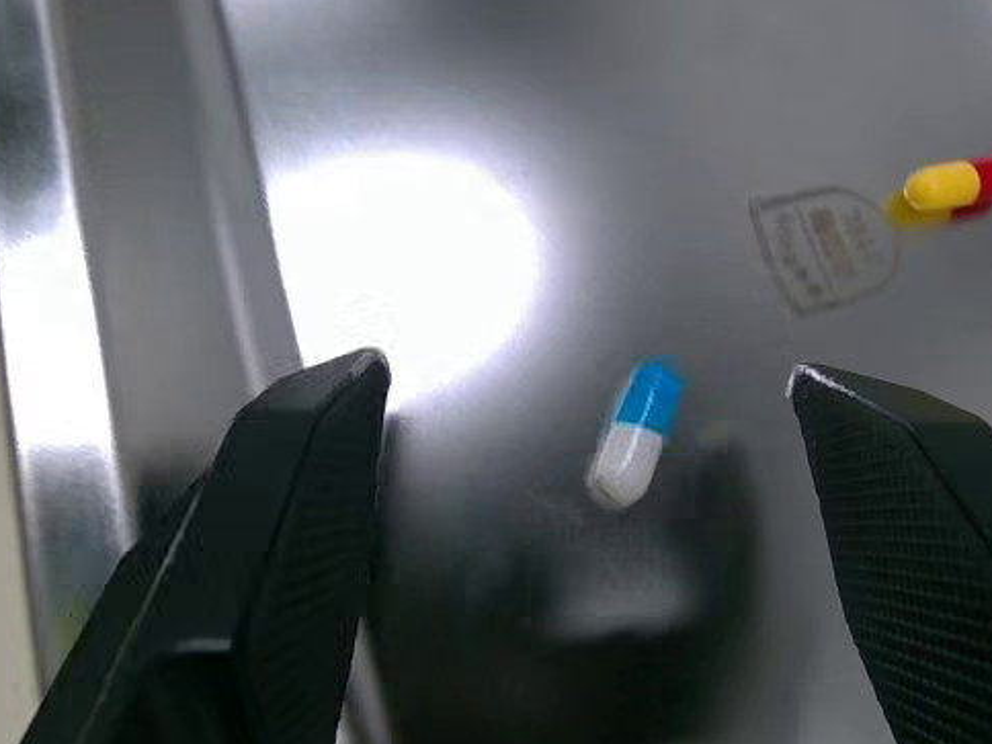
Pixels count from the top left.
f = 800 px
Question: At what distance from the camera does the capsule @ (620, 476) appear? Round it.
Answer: 11 centimeters.

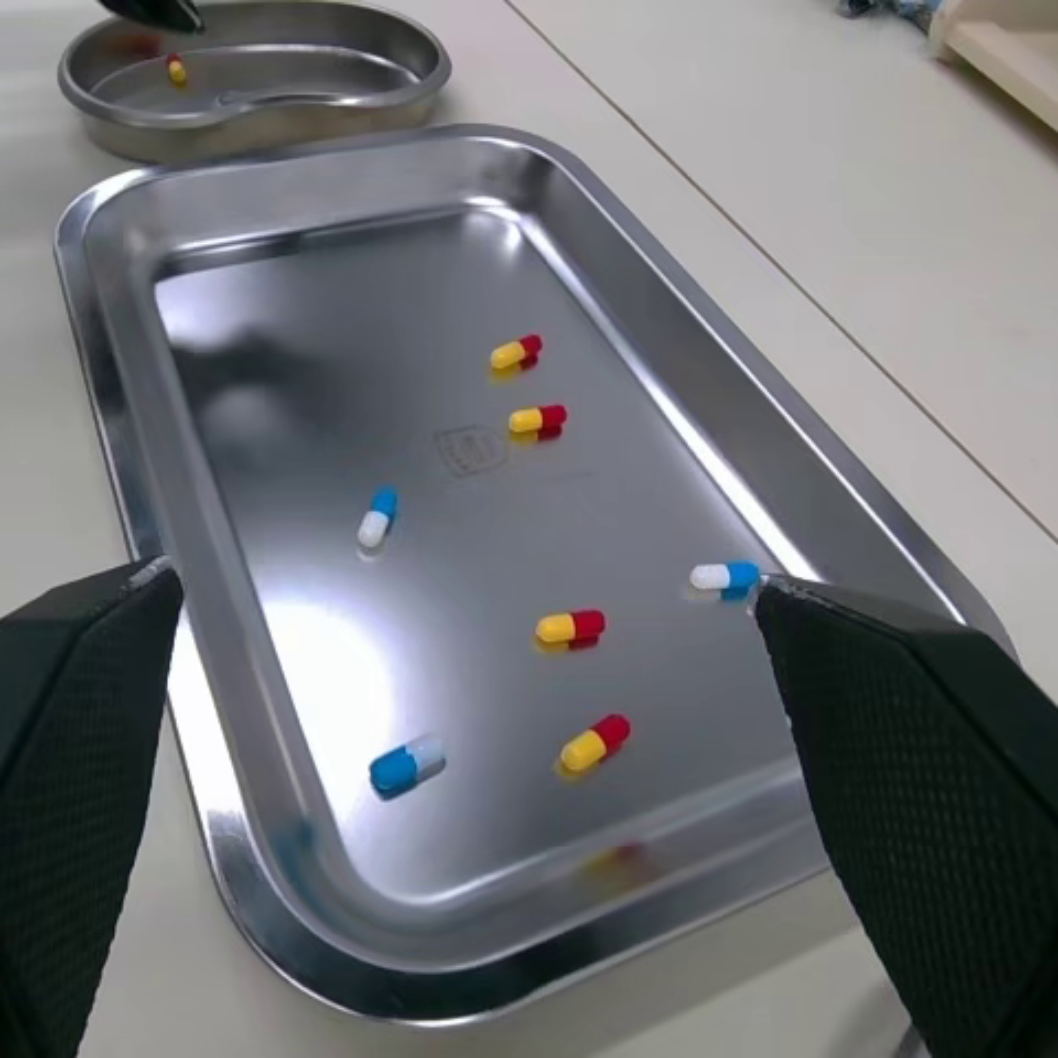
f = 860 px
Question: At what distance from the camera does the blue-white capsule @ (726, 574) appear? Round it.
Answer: 25 centimeters.

